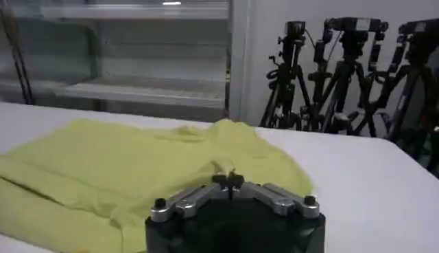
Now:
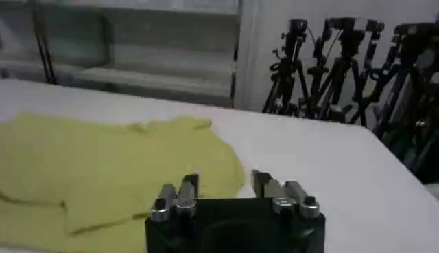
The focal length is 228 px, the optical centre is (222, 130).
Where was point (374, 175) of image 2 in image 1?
[416, 210]
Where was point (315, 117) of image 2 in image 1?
[319, 126]
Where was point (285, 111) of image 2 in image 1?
[287, 122]
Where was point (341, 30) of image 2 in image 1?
[341, 32]
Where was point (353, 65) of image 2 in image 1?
[358, 68]
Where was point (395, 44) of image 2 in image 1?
[401, 44]
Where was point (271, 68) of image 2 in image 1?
[269, 75]
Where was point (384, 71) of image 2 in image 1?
[390, 74]
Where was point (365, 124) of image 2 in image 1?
[374, 132]
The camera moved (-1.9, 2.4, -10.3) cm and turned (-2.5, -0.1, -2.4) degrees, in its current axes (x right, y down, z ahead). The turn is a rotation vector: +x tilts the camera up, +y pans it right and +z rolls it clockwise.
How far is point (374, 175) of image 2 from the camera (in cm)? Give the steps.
In image 1: (416, 210)
Lens distortion: small
With the camera's turn undone = (416, 210) rotated by (2.5, 0.1, 2.4) degrees = (411, 207)
Shift in x = 411 − 374 = 37 px
Pixels from centre = 411 − 222 = 189 px
Depth = (focal length × move right − pixels from centre × move ahead) ÷ shift = (228 × (-1.9) − 189 × (-10.3)) ÷ 37 = (-433.2 − (-1946.7)) ÷ 37 = 1513.5 ÷ 37 = 40.9 cm
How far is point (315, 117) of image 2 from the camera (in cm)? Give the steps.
In image 1: (319, 126)
Lens distortion: small
With the camera's turn undone = (319, 126) rotated by (2.5, 0.1, 2.4) degrees = (320, 120)
Shift in x = 320 − 315 = 5 px, too small to triangulate
Estimated depth ≈ 118.6 cm
